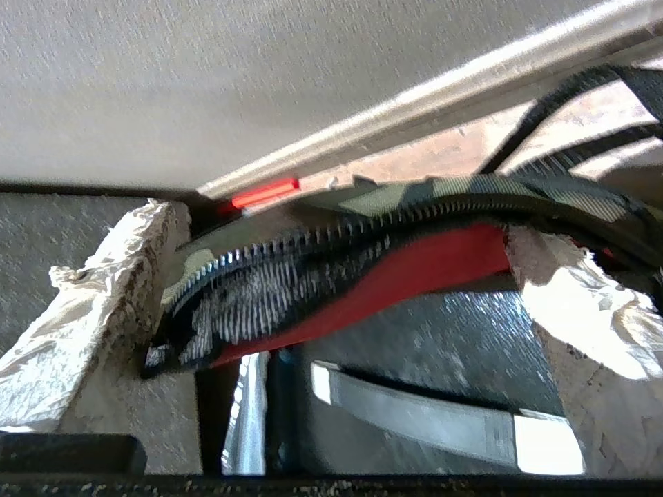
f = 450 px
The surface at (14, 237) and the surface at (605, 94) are 0.601 m apart.
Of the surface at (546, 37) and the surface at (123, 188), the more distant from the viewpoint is the surface at (123, 188).
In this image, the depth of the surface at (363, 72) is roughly 0.334 m.
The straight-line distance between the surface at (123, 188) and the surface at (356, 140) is 0.343 m.
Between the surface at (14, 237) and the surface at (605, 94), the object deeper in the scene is the surface at (14, 237).
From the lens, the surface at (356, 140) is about 0.462 m away.
